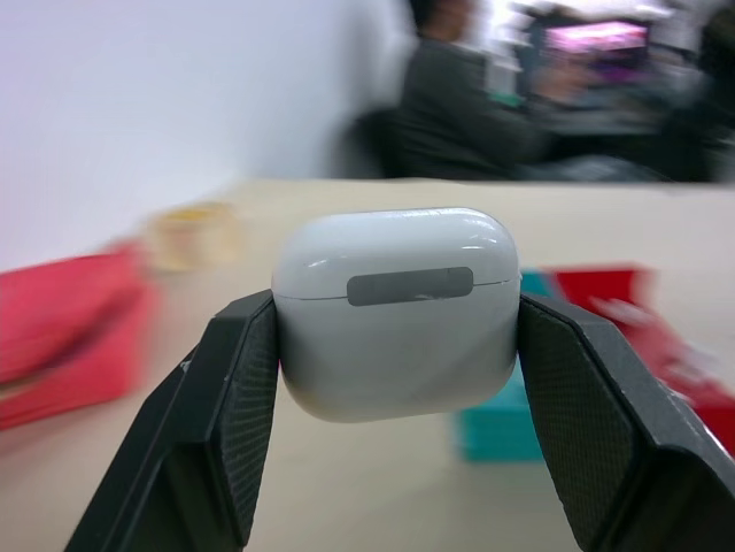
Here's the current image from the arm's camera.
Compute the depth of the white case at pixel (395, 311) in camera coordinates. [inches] About 3.5in.
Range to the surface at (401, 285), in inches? Around 3.5in.
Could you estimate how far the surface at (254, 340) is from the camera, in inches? Somewhere near 3.1in.
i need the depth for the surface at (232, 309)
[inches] The depth is 3.5in.
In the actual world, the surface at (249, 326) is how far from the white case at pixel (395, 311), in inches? Close to 1.1in.
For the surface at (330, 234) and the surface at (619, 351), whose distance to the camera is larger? It's the surface at (330, 234).
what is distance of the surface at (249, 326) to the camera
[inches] Maybe 3.2in.
